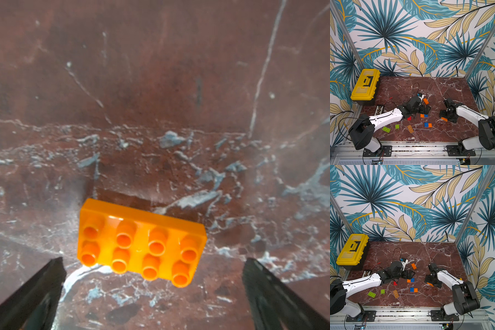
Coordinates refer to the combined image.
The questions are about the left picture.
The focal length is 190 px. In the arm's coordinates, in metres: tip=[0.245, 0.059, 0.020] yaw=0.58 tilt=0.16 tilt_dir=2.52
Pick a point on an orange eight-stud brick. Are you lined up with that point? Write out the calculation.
Orange eight-stud brick: pixel (141, 240)
Spot straight below the gripper: (153, 267)
Offset right in the image: about -0.006 m
Offset up in the image: about 0.015 m
Image right, in the arm's axes = (cos(yaw), sin(yaw)) = (cos(0.58), sin(0.58)) = (0.836, 0.548)
Image up, in the arm's axes = (-sin(yaw), cos(yaw)) = (-0.548, 0.836)
Move = offset right * image right + offset up * image up = -0.006 * (0.836, 0.548) + 0.015 * (-0.548, 0.836) = (-0.013, 0.009) m
Target = tip + move = (0.245, 0.059) + (-0.013, 0.009) = (0.232, 0.068) m
Distance to move = sqrt((-0.013)^2 + 0.009^2) = 0.016 m
Lined up (within 0.02 m)? 0.016 < 0.02, so yes
